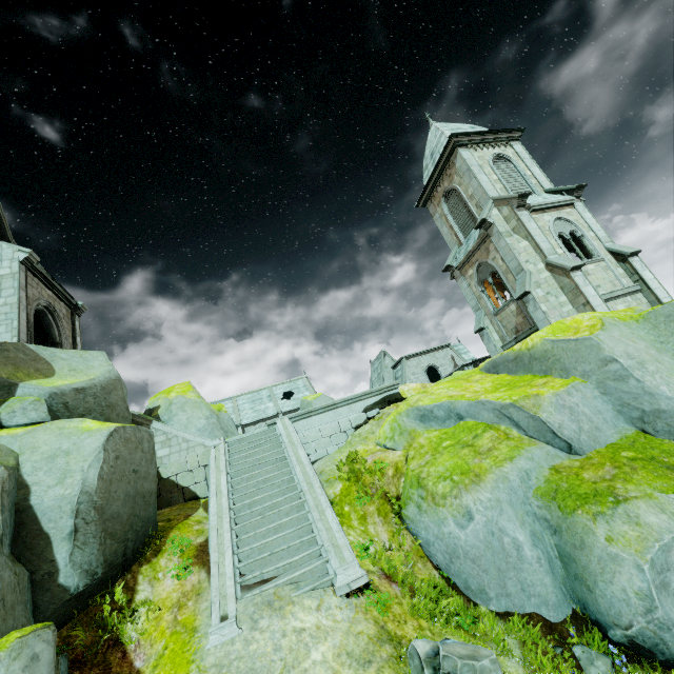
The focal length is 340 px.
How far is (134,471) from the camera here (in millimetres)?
8445

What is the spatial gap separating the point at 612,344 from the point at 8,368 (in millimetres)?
17037

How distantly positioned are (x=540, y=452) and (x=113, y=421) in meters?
12.7

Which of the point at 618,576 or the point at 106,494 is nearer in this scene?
the point at 618,576

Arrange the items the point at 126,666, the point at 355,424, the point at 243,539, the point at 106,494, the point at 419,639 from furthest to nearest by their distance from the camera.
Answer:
the point at 355,424
the point at 243,539
the point at 106,494
the point at 126,666
the point at 419,639

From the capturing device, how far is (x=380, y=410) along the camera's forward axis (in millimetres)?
14539

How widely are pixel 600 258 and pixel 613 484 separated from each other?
49.0 ft

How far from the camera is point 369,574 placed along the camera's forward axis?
7598 millimetres

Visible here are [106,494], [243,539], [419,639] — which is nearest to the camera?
[419,639]

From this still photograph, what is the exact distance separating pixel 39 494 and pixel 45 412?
8.74 ft

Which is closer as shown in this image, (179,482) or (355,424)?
(179,482)

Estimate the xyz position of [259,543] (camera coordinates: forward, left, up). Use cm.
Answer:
(839, 193, -515)

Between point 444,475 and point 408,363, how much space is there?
1132 inches

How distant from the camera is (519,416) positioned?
9.52 meters

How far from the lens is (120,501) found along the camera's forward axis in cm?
773

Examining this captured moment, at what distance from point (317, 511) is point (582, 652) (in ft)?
19.2

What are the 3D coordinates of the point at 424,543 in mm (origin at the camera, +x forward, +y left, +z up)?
(8492, -2216, -5215)

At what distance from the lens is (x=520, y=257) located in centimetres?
1805

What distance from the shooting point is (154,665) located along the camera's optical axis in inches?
239

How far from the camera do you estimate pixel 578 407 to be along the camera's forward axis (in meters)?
9.26

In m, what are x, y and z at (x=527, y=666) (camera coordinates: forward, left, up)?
(6.22, -3.51, -6.08)

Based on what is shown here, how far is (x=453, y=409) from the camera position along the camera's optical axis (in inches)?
444
